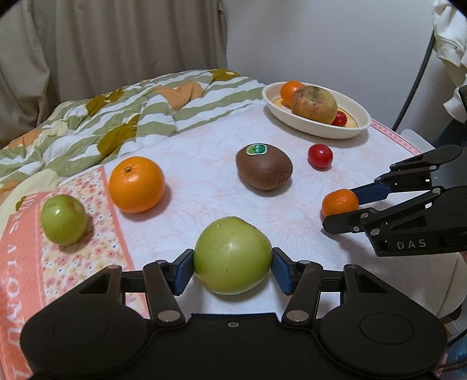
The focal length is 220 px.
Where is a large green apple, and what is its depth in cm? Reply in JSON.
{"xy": [232, 253], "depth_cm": 12.6}
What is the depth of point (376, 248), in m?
0.12
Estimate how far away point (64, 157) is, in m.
0.56
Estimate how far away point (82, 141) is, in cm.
60.4
